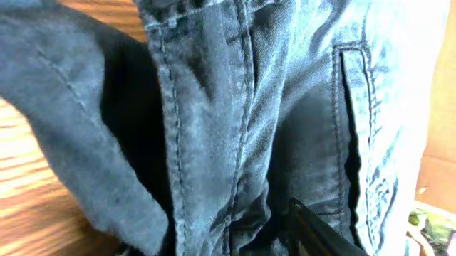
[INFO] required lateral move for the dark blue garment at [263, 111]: right
